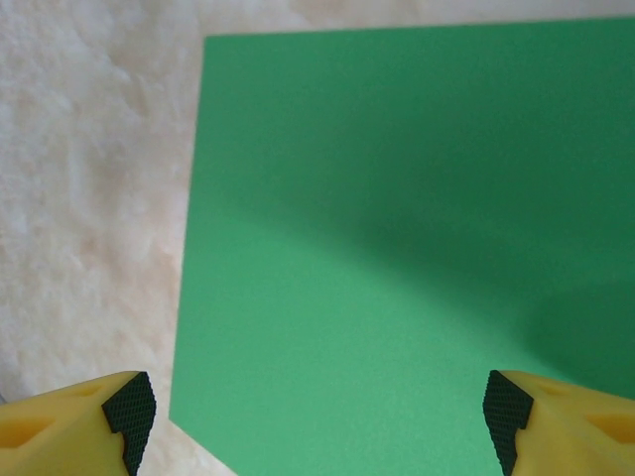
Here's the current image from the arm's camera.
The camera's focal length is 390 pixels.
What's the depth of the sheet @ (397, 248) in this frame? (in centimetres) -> Approximately 12.6 centimetres.
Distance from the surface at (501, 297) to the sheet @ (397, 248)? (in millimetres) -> Approximately 34 millimetres.
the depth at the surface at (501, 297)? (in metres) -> Approximately 0.109 metres.
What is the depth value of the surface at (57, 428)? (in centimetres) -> Approximately 6.5 centimetres.
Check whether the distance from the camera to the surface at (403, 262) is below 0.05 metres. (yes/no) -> No.
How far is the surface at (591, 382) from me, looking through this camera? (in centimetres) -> Approximately 9.9 centimetres.
